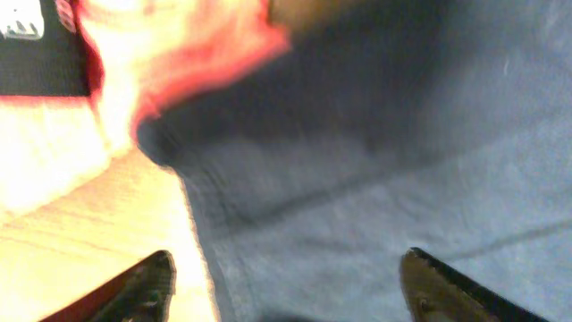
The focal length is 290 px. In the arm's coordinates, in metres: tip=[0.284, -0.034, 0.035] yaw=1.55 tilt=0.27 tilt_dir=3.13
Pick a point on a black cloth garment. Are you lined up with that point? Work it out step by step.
Black cloth garment: pixel (384, 147)
Going straight down, the gripper lands at: (286, 212)
Error right in the picture ≈ 0.044 m
Error up in the picture ≈ 0.033 m
Picture right, in the arm's axes = (cos(yaw), sin(yaw)) = (cos(1.55), sin(1.55)) = (0.021, 1.000)
Picture up, in the arm's axes = (-sin(yaw), cos(yaw)) = (-1.000, 0.021)
Move = error right × picture right + error up × picture up = 0.044 × (0.021, 1.000) + 0.033 × (-1.000, 0.021) = (-0.032, 0.045) m
Target = tip + move = (0.284, -0.034) + (-0.032, 0.045) = (0.252, 0.011) m
Distance to move = √((-0.032)² + 0.045²) = 0.055 m
Lined up (within 0.02 m)? 0.055 ≥ 0.02, so no
